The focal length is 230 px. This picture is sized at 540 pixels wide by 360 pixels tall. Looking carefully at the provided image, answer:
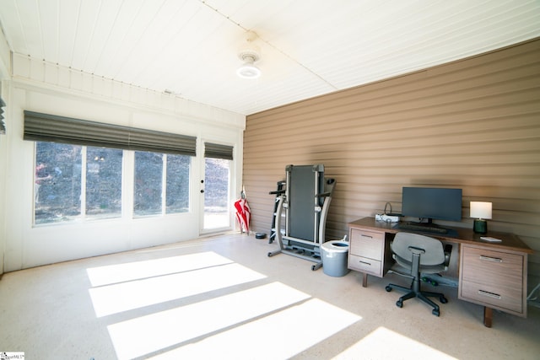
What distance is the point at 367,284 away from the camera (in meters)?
3.06

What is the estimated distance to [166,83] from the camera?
3.96 m

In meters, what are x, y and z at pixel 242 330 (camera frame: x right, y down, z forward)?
(-0.25, 1.35, 2.07)

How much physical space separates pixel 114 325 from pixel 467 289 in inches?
134

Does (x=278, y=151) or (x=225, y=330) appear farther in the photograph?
(x=278, y=151)

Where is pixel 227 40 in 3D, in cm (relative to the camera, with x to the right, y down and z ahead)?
(-49, -162, 267)

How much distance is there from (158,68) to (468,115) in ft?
14.0

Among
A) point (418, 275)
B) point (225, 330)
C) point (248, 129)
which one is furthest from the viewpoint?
point (248, 129)

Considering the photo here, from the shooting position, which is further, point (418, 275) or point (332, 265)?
point (332, 265)

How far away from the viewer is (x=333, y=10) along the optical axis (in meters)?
2.20

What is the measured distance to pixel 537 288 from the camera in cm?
243

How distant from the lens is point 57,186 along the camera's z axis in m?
3.58

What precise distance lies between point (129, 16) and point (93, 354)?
3.03 meters

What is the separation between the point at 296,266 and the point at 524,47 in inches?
154

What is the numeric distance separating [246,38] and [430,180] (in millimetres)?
2999

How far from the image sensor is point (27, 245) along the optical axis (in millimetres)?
3312

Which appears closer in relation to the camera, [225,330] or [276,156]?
[225,330]

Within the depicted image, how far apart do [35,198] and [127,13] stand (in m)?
3.03

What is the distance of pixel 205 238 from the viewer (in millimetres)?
5176

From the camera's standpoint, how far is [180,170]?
16.2ft

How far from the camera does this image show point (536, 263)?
2.53 meters

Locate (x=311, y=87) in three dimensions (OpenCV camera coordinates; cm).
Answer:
(73, -163, 404)

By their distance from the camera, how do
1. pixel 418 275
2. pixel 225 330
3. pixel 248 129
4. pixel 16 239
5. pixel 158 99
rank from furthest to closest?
pixel 248 129 > pixel 158 99 > pixel 16 239 > pixel 418 275 > pixel 225 330
